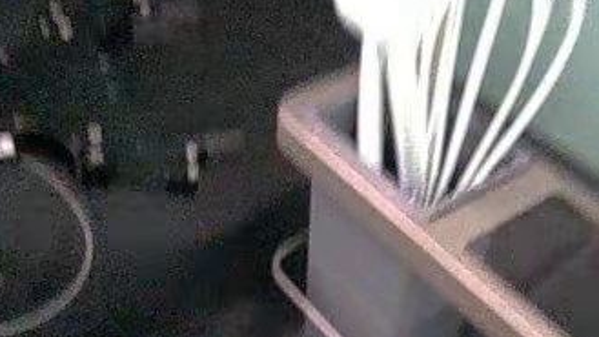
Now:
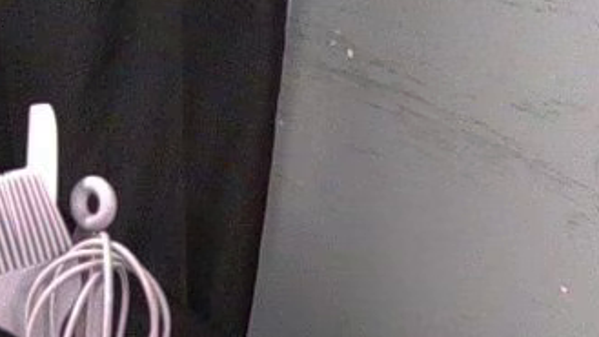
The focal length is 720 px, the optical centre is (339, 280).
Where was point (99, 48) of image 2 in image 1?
out of view
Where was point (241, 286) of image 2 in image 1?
hidden
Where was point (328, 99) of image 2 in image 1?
out of view
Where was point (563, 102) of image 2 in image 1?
out of view
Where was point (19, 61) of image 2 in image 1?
out of view
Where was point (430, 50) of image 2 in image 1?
out of view
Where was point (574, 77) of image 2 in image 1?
out of view
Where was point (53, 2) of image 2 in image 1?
out of view
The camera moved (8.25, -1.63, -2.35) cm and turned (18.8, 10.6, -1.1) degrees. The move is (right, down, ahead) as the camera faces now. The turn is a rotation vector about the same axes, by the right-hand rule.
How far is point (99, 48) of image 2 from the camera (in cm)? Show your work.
Same point in image 1: out of view, so can't triangulate
Estimated depth ≈ 79.2 cm
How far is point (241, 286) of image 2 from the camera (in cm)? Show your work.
Same point in image 1: hidden, so can't triangulate
Estimated depth ≈ 98.9 cm
